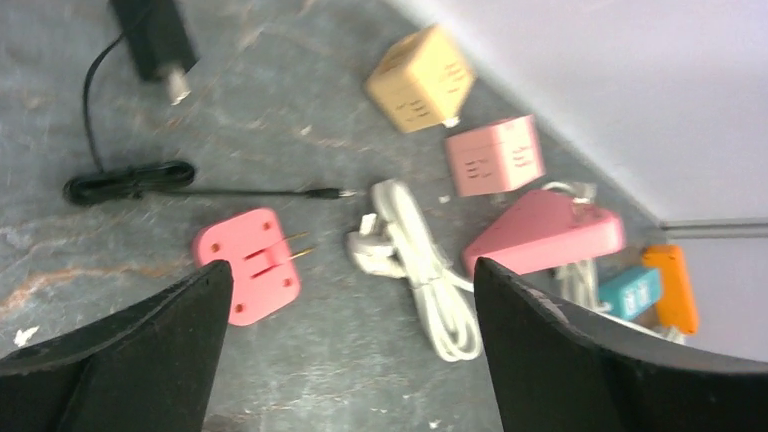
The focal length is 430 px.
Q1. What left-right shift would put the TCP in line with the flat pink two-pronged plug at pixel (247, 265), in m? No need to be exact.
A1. 0.07 to the left

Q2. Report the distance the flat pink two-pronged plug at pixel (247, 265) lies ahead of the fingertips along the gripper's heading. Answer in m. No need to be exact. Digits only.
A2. 0.06

